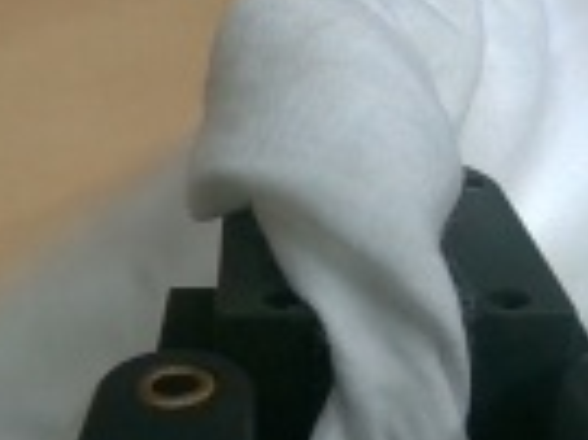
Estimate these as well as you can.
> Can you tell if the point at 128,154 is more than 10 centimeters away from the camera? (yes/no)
Yes
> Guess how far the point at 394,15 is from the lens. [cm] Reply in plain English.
The point at 394,15 sits about 11.6 centimeters away.
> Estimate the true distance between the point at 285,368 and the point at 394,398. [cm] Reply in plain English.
Looks like 1.0 centimeters.
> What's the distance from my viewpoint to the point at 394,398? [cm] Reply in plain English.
Estimated at 8.4 centimeters.
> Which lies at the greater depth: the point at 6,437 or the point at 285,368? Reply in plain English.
The point at 6,437, by depth.
